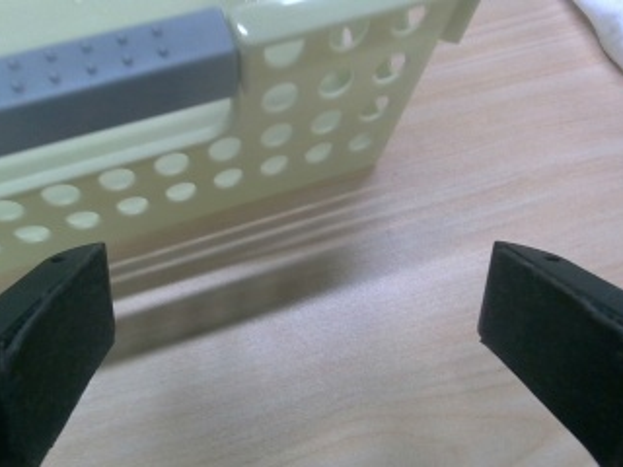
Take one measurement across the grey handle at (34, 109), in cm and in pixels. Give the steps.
Physical span ≈ 1.5 cm
Edge pixels: (21, 54), (43, 143)
Span in the image = √((43 − 21)² + (143 − 54)²) = 92 px
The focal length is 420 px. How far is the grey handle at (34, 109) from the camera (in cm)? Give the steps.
Depth = focal length × physical span / span in the image = 420 × 1.5 / 92 = 6.8 cm
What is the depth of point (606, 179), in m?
0.16
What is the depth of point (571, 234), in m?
0.15
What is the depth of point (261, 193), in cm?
14.7
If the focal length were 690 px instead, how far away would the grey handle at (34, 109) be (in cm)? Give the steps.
Depth = focal length × physical span / span in the image = 690 × 1.5 / 92 = 11.2 cm
